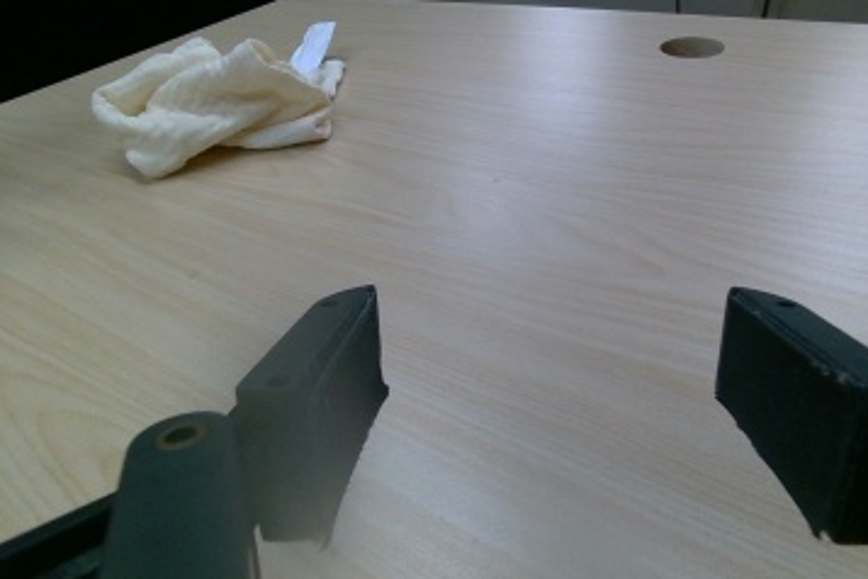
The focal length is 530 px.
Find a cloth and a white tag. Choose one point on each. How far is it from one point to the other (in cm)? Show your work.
Cloth: at (200, 98), depth ≈ 33.2 cm
White tag: at (307, 54), depth ≈ 45.4 cm
Offset across the image ≈ 8.4 cm
Depth offset = 45.4 - 33.2 = 12.2 cm
Total distance = √(offset across the image² + depth offset²) = √(8.4² + 12.2²) = 14.8 cm
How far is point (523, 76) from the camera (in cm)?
40.7
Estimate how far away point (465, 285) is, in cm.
23.3
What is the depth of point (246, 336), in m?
0.22
